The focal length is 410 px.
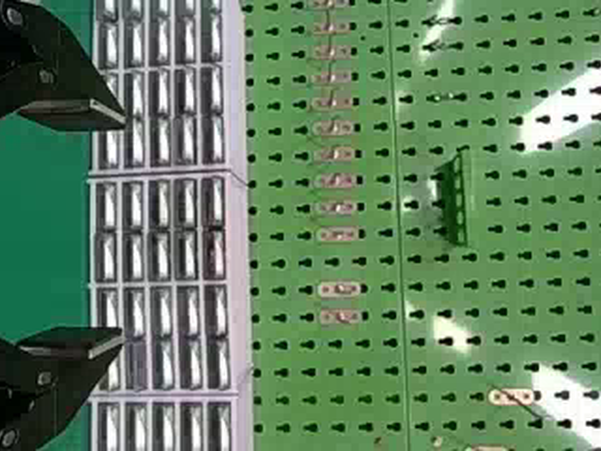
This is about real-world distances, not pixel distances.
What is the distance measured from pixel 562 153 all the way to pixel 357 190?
38.1 centimetres

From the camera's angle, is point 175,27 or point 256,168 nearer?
point 175,27

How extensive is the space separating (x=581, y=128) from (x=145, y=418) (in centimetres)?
89.0

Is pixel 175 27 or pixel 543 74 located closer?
pixel 175 27

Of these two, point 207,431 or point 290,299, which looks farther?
point 290,299

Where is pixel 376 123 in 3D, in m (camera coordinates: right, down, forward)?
(0.143, -0.193, 0.764)

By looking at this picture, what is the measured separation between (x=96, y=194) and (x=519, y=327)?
2.454ft

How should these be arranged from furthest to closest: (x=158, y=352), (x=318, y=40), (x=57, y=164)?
(x=318, y=40)
(x=158, y=352)
(x=57, y=164)

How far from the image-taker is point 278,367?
0.742 meters

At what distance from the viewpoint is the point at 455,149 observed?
0.752 meters

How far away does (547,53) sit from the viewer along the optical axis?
29.70 inches

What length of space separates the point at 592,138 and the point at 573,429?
0.523 metres

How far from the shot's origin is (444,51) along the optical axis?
0.766m

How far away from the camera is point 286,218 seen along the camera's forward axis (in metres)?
0.761

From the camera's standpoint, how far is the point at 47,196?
1.752 ft

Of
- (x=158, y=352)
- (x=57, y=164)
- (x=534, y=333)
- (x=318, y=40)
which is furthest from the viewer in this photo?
(x=318, y=40)

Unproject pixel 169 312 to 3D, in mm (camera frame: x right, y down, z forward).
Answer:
(-195, 131, 604)

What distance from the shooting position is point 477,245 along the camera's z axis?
2.416 feet

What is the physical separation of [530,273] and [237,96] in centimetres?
61.1

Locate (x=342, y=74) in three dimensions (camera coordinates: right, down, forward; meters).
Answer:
(0.080, -0.288, 0.774)

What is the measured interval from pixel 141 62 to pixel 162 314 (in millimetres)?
394

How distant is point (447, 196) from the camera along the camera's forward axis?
2.430 feet

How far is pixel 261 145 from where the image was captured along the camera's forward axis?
77.4 cm
